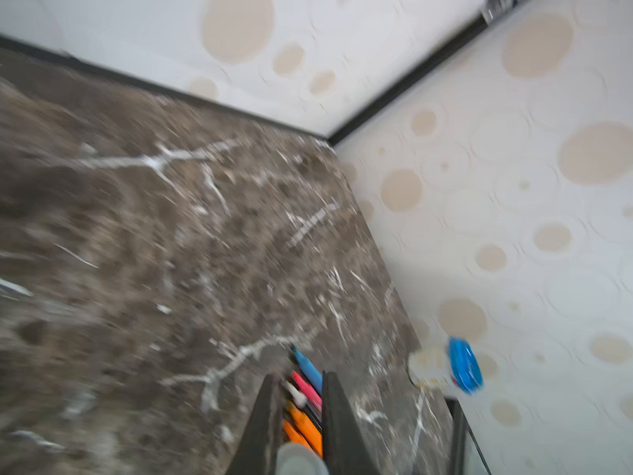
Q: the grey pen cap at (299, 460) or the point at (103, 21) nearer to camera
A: The grey pen cap at (299, 460) sits closer.
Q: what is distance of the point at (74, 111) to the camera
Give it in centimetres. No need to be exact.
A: Roughly 23 centimetres from the viewpoint.
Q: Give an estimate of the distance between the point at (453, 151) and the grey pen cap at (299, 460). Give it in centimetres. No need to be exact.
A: I get 71 centimetres.
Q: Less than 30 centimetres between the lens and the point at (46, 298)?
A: Yep
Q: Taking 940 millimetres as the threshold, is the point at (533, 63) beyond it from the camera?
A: Nope
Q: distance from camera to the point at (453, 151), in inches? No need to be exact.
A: Looks like 25 inches.
